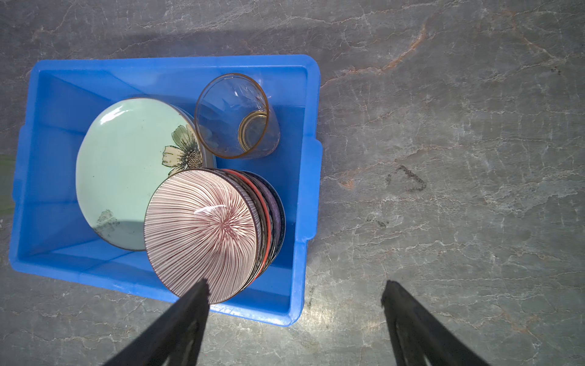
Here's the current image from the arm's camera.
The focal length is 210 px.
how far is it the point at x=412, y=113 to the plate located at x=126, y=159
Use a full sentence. The distance from the point at x=412, y=113 to the plate located at x=126, y=159 is 40.9 centimeters.
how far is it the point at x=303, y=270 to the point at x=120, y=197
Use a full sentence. The distance from the point at x=303, y=270 to the point at x=120, y=197 is 29.1 centimeters.
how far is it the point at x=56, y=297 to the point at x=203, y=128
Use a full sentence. The distance from the point at x=56, y=297 to the point at x=203, y=128 is 42.0 centimeters.
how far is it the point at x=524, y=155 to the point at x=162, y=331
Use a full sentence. The distance from the point at x=524, y=155 to the point at x=162, y=331 is 38.1 centimeters.
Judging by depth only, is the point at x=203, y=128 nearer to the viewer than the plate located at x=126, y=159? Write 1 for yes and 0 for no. 1
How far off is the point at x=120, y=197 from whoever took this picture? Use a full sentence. From the viewpoint of this photo, the point at x=120, y=197 is 30.1 centimeters away.
